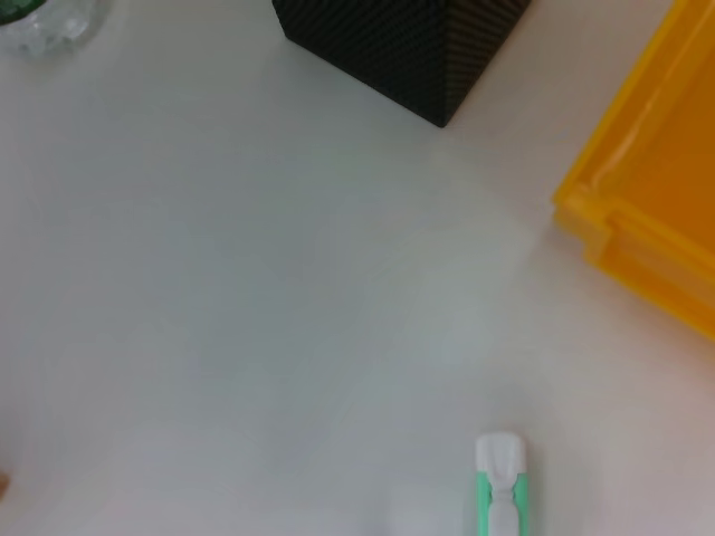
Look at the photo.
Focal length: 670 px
Taking depth into account, the spot at 411,383 and the spot at 39,306 are 0.14 metres apart.
The camera depth at the spot at 547,394 is 0.22 metres.
The depth of the spot at 411,383 is 0.22 metres.
The vector from the spot at 305,123 to the spot at 237,199 has a length of 0.04 metres.
The camera depth at the spot at 305,123 is 0.25 metres.
The spot at 219,300 and the spot at 446,101 sit about 0.10 metres from each other.
The distance between the lens and the spot at 446,101 is 0.22 metres.
